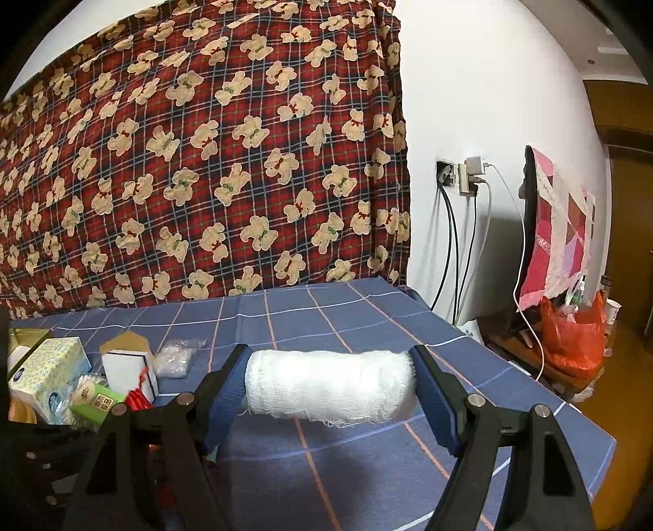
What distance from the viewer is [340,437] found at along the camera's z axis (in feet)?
0.604

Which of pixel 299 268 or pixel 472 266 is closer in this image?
pixel 299 268

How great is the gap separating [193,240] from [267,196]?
176 millimetres

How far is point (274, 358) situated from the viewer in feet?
0.343

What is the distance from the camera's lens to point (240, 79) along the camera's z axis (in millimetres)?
364

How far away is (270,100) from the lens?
1.338ft

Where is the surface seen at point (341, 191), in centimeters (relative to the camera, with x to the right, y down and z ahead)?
(2.6, -19.1, 51.0)

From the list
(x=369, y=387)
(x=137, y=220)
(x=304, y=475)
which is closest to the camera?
(x=369, y=387)

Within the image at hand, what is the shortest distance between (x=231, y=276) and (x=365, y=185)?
352mm

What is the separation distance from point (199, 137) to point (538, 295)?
0.979m

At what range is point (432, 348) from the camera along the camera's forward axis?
11.90 inches

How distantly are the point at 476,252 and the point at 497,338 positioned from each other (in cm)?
28.3

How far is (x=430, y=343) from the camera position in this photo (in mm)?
313

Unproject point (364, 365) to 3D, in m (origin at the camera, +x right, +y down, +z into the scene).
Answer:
(0.015, 0.036, 0.104)

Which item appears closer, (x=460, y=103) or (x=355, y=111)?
(x=355, y=111)

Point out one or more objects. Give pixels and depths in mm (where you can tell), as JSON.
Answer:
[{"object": "white gauze roll", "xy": [331, 386], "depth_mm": 97}, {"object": "red bag", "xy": [571, 339]}]

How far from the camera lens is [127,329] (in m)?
0.335

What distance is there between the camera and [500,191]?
0.645 meters
